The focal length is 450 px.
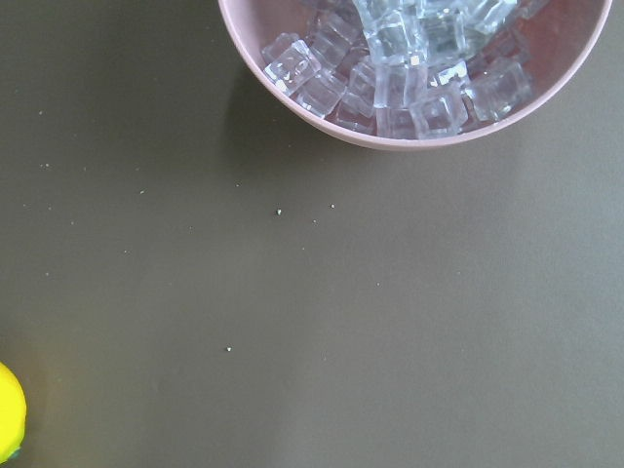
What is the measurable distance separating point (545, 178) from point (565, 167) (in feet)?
0.05

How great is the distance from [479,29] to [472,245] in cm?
13.6

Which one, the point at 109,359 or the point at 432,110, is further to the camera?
the point at 109,359

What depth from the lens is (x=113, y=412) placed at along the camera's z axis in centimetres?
30.8

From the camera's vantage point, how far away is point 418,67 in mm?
240

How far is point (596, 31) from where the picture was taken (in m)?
0.21

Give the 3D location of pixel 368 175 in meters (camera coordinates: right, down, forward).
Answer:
(0.038, -0.039, 0.313)

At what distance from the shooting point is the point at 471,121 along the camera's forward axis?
0.768 ft

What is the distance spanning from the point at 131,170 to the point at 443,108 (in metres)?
0.22

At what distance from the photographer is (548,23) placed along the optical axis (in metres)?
0.26

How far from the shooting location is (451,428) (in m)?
0.30

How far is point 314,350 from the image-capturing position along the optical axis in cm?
30.5

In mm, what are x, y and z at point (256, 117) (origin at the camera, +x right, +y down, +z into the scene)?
(-40, -82, 320)

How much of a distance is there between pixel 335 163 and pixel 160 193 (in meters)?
0.13

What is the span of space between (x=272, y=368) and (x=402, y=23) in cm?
22.5

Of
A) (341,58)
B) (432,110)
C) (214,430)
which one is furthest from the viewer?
(214,430)

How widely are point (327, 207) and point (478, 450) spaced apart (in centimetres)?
18.9

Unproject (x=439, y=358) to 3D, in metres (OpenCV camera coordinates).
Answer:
(0.084, 0.084, 0.301)

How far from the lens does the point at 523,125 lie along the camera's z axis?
0.31 meters

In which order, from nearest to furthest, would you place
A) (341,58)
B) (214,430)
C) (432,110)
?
(432,110) → (341,58) → (214,430)

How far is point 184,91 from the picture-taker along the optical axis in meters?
0.32

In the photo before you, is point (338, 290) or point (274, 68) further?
point (338, 290)
